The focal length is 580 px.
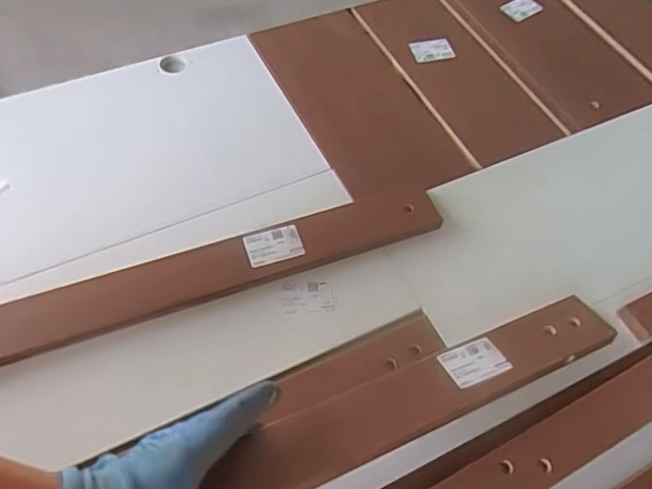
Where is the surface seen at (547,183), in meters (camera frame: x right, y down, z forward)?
(0.281, -0.078, 0.736)

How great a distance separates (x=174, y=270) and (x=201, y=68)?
1.102 ft

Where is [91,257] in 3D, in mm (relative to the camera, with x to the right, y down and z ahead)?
(-255, 14, 621)

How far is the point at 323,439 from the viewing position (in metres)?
0.478

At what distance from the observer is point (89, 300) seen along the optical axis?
1.925 feet

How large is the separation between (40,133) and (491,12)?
2.306 feet

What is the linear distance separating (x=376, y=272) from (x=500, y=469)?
0.760ft

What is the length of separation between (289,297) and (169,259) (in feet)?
0.443

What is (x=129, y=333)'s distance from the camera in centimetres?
59.2

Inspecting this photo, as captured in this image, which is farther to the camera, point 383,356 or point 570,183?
point 570,183

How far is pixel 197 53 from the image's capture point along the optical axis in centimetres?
81.8

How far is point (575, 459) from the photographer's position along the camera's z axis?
1.782 feet

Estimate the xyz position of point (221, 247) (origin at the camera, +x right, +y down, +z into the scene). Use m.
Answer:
(-0.115, 0.004, 0.630)

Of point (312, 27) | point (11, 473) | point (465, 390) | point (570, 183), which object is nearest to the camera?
point (11, 473)

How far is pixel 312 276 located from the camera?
2.083ft

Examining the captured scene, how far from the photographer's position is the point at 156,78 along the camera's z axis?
2.592 feet

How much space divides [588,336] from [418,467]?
216mm

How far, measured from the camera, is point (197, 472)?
39.2 cm

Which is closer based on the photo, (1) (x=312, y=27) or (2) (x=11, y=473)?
(2) (x=11, y=473)

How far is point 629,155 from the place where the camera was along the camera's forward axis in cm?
77.7

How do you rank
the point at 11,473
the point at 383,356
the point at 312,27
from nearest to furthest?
the point at 11,473 < the point at 383,356 < the point at 312,27

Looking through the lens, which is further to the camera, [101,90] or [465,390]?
[101,90]

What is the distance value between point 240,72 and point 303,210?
260 mm
